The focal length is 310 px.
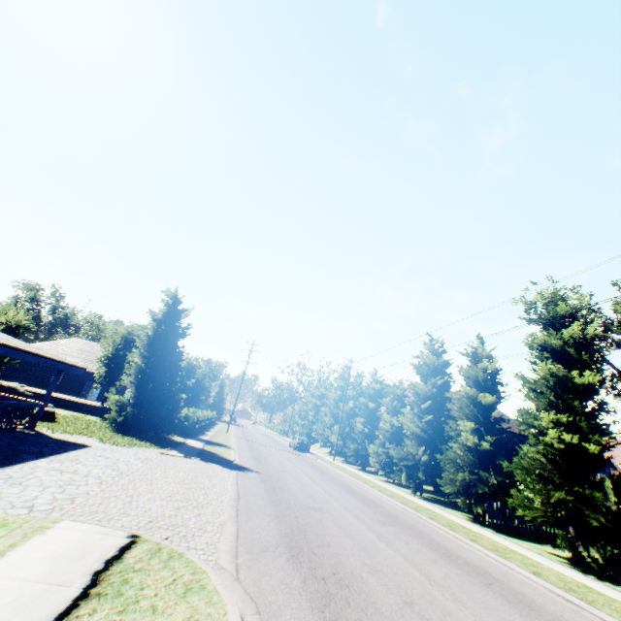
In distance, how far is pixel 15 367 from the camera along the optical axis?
4034 cm

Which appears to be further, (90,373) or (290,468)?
(90,373)

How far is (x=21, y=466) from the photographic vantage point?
328 inches

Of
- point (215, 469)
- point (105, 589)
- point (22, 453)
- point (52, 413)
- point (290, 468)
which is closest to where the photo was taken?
point (105, 589)

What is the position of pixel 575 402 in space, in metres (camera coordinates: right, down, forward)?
(11.00, 3.80, 12.88)

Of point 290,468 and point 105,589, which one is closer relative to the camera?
point 105,589

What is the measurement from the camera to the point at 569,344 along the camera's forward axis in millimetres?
14562

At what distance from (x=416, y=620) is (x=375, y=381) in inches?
1226

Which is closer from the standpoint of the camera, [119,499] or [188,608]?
[188,608]

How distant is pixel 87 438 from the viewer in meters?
14.4

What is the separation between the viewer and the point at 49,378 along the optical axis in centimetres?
4084

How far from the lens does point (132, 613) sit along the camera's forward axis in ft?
12.1

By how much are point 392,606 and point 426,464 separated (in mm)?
18753

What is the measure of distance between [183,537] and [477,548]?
1062 centimetres

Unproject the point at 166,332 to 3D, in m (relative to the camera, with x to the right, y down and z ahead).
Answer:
(-10.09, 1.53, 21.73)

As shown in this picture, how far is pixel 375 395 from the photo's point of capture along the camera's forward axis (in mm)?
35219

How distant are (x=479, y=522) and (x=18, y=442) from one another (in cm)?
2154

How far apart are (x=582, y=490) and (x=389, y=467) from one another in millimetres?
15743

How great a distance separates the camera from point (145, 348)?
21.2 m

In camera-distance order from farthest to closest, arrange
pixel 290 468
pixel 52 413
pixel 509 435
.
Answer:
pixel 509 435, pixel 290 468, pixel 52 413

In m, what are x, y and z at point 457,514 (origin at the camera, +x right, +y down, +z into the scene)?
(8.48, 11.78, 17.91)

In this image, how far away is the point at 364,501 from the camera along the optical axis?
1520cm

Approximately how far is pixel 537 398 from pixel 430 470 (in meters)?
9.94
